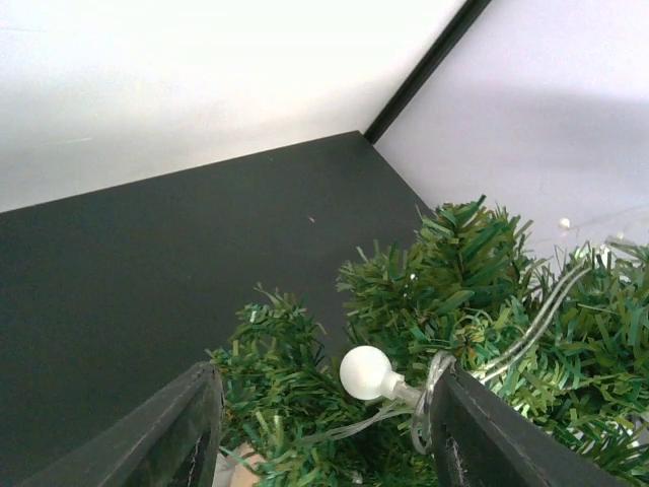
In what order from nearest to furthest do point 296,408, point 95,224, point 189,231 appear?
point 296,408
point 95,224
point 189,231

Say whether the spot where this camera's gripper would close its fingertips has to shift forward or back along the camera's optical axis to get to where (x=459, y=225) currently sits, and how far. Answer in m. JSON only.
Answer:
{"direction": "forward", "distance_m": 0.065}

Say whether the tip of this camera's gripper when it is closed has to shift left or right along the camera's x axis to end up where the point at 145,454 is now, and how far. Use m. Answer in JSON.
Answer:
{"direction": "left", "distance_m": 0.029}

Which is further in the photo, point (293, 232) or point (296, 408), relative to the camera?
point (293, 232)

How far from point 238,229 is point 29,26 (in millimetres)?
298

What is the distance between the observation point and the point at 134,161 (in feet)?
1.479

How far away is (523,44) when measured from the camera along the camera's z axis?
69.6 centimetres

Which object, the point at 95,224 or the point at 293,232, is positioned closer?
the point at 95,224

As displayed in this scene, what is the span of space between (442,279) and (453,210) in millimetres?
30

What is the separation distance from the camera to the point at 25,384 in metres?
0.317

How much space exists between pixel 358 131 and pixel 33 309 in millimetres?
678

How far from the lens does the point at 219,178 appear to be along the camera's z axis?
55.8 centimetres

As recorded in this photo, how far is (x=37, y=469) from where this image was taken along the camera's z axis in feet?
0.959

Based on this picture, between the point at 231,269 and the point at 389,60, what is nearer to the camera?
the point at 231,269

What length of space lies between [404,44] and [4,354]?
0.686 metres

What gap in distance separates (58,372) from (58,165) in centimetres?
19.4

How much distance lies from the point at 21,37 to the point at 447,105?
720mm

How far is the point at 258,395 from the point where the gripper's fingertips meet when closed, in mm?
81

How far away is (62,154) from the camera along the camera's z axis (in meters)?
0.373

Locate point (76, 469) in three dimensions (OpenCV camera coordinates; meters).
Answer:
(-0.033, 0.030, 0.053)

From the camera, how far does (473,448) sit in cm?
7.4

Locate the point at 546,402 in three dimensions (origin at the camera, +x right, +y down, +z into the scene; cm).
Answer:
(7.3, 5.2, 13.2)

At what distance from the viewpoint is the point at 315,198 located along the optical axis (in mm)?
647

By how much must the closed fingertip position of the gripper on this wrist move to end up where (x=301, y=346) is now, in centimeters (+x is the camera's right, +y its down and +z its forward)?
(-1.4, 2.1, 11.9)

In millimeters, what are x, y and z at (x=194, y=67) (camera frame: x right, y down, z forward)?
(-133, -180, 398)

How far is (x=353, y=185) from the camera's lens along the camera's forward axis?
0.727m

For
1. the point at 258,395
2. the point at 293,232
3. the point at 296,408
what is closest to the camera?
the point at 258,395
